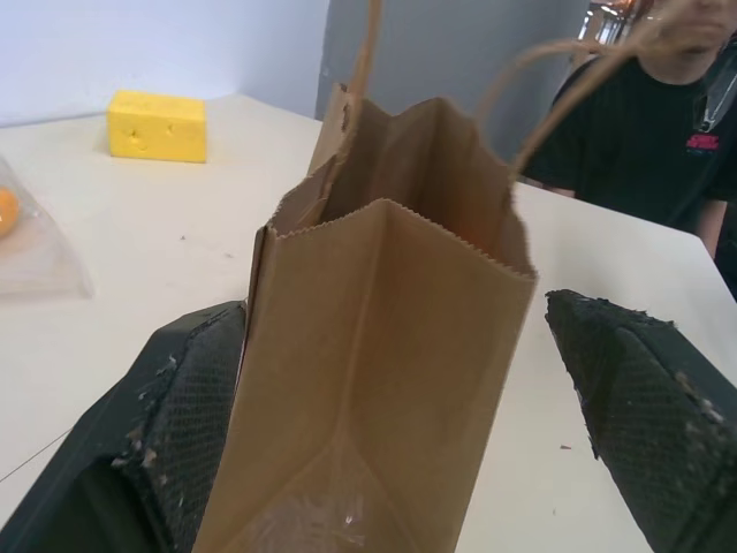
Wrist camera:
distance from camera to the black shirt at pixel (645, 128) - 34.0 inches
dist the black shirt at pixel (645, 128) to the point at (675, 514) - 39.1 inches
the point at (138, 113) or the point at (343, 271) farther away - The point at (138, 113)
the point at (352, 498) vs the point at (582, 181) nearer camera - The point at (352, 498)
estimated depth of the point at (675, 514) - 2.5 inches
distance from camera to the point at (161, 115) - 18.3 inches
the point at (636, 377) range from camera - 2.8 inches
